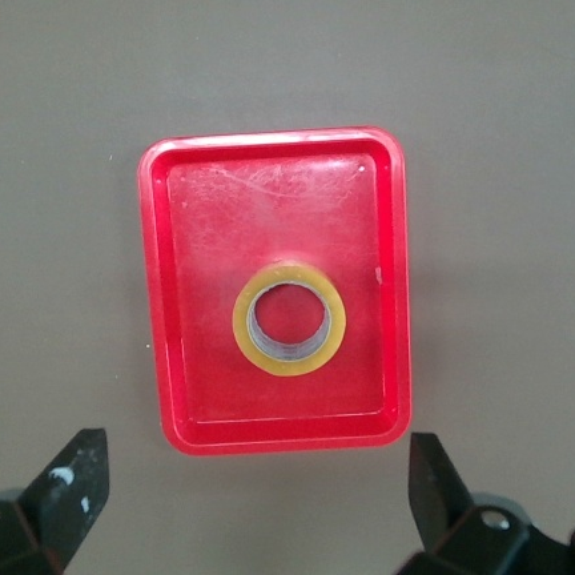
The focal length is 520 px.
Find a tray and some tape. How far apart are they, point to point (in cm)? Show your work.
Tray: at (160, 334), depth ≈ 53.2 cm
Tape: at (290, 320), depth ≈ 56.0 cm
Difference in the image plane ≈ 13.5 cm
Depth difference = 56.0 − 53.2 = 2.8 cm
Distance = √(difference in the image plane² + depth difference²) = √(13.5² + 2.8²) = 13.8 cm
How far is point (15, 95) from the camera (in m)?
0.53
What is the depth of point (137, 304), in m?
0.56
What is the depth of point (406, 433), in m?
0.58
